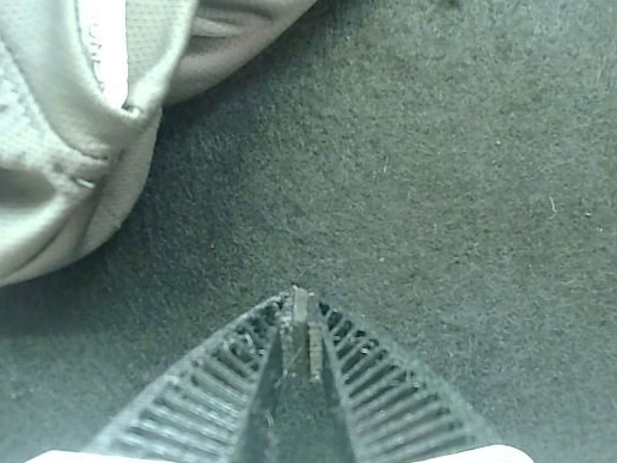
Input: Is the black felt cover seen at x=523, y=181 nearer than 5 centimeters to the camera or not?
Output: No.
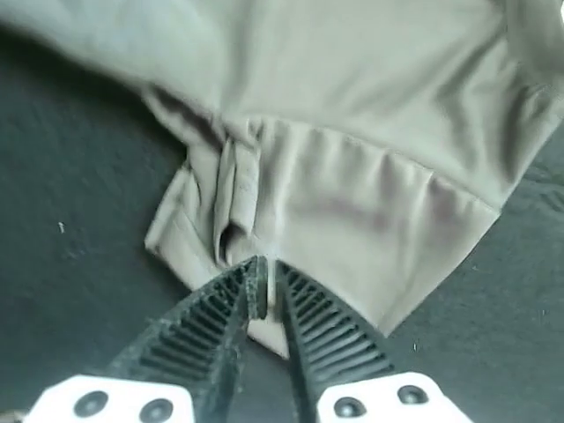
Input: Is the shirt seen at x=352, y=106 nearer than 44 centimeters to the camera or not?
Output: Yes.
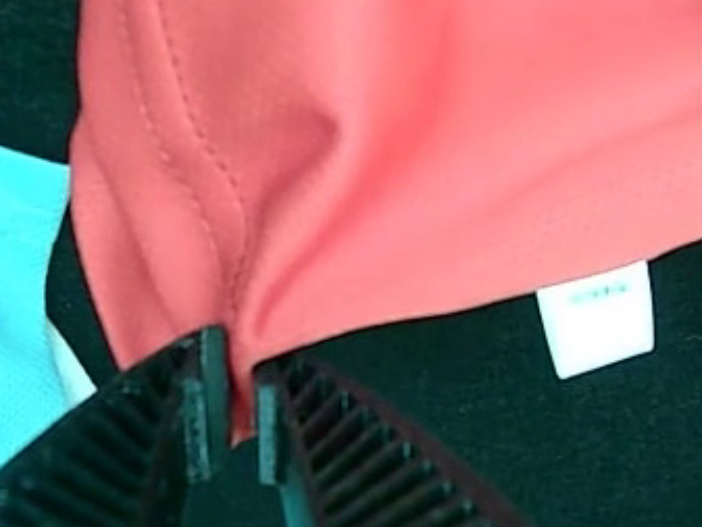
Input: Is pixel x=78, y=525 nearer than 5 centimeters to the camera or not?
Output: No.
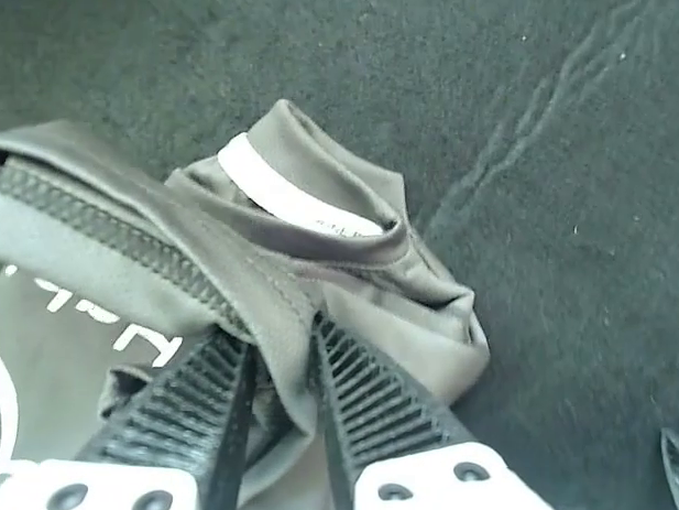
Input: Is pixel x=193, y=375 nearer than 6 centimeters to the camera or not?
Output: No.
